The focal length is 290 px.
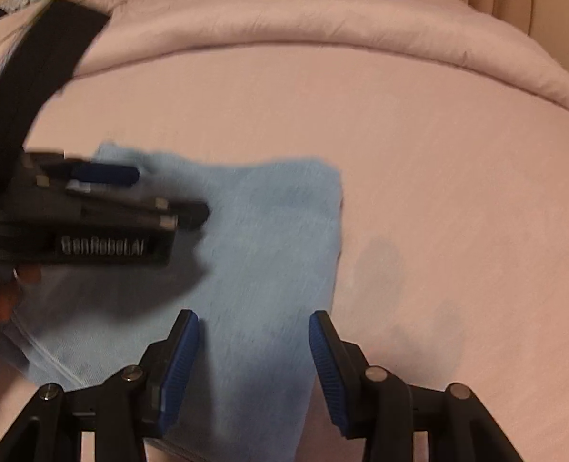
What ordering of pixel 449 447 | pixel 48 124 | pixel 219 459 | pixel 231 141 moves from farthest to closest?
pixel 48 124 → pixel 231 141 → pixel 219 459 → pixel 449 447

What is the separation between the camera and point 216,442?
0.322ft

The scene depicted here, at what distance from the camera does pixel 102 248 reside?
9.8cm

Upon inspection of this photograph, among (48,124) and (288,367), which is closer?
(288,367)

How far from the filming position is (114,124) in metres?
0.31

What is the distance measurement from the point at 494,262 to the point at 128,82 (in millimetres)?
524

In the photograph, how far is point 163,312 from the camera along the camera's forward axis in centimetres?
13.5

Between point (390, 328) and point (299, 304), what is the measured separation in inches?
1.82

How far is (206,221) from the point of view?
6.58 inches

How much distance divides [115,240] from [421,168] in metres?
0.19

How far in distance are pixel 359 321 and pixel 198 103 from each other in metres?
0.30

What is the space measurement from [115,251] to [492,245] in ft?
0.67

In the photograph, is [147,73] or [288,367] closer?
[288,367]

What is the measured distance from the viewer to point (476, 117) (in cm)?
23.7

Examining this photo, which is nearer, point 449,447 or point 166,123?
point 449,447

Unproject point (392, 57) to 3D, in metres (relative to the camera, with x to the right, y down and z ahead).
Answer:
(0.162, -0.252, 0.342)

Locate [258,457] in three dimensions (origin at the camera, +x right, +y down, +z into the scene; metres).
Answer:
(-0.009, 0.096, 0.095)

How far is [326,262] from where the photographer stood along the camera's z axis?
14.5 cm

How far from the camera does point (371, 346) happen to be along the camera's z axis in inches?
4.82

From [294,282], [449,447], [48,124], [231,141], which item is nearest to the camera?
[449,447]

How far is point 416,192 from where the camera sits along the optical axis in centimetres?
17.2

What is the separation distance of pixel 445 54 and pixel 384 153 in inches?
11.53

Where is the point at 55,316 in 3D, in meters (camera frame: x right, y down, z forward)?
(-0.137, 0.051, 0.128)
